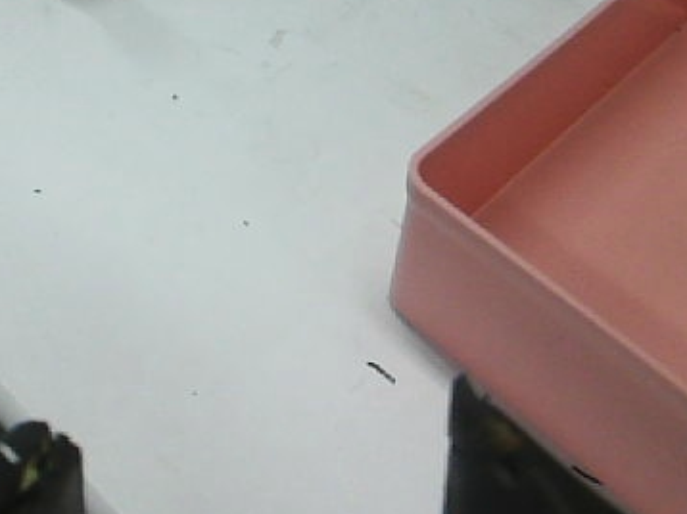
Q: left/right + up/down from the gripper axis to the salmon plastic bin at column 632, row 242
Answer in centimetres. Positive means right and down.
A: [19.6, 10.9]
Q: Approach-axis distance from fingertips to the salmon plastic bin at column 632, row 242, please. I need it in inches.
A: 14.1
